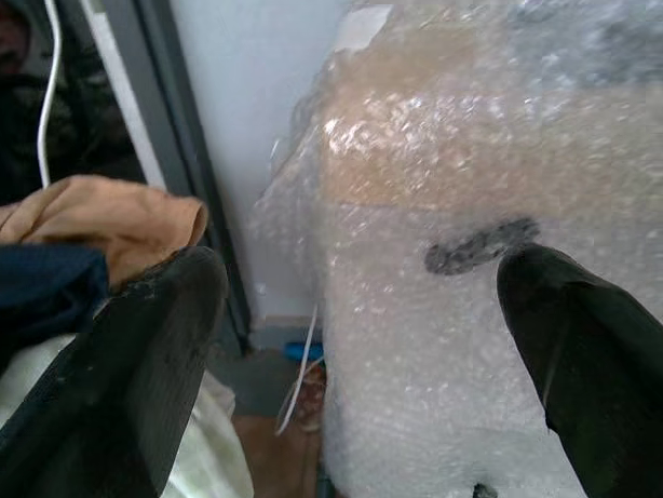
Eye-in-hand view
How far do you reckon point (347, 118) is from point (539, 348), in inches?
5.7
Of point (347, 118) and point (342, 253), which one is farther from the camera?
point (342, 253)
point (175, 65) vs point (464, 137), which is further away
point (175, 65)
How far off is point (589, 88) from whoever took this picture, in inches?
6.8
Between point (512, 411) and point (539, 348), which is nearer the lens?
point (539, 348)
